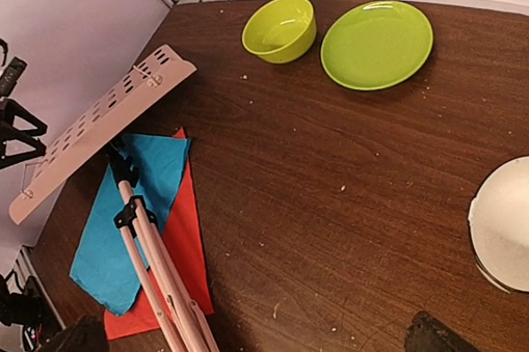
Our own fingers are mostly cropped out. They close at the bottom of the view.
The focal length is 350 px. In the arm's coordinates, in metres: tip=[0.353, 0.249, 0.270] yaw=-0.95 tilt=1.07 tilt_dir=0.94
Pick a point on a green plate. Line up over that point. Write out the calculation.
Green plate: at (376, 45)
Where the gripper would land: (394, 337)
Offset right in the image ≈ 0.053 m (measured in the arm's xy plane; from this camera angle, the point appears left of the landing spot)
Offset up in the image ≈ 0.343 m
Image right, in the arm's axes = (cos(yaw), sin(yaw)) = (cos(-0.95), sin(-0.95)) = (0.582, -0.813)
Image up, in the arm's axes = (-sin(yaw), cos(yaw)) = (0.813, 0.582)
Move = offset right × image right + offset up × image up = 0.053 × (0.582, -0.813) + 0.343 × (0.813, 0.582) = (0.310, 0.157) m
New position = tip + move = (0.353, 0.249) + (0.310, 0.157) = (0.663, 0.406) m
Length of the move = √(0.310² + 0.157²) = 0.347 m
Already lined up (within 0.02 m)? 0.347 ≥ 0.02, so no
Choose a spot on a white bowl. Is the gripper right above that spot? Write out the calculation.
White bowl: at (522, 215)
Where the gripper would land: (394, 337)
Offset right in the image ≈ 0.138 m
Offset up in the image ≈ 0.078 m
Image right, in the arm's axes = (cos(yaw), sin(yaw)) = (cos(-0.95), sin(-0.95)) = (0.582, -0.813)
Image up, in the arm's axes = (-sin(yaw), cos(yaw)) = (0.813, 0.582)
Move = offset right × image right + offset up × image up = 0.138 × (0.582, -0.813) + 0.078 × (0.813, 0.582) = (0.144, -0.067) m
New position = tip + move = (0.353, 0.249) + (0.144, -0.067) = (0.497, 0.182) m
Length of the move = √(0.144² + (-0.067)²) = 0.159 m
Lined up (within 0.02 m)? 0.159 ≥ 0.02, so no
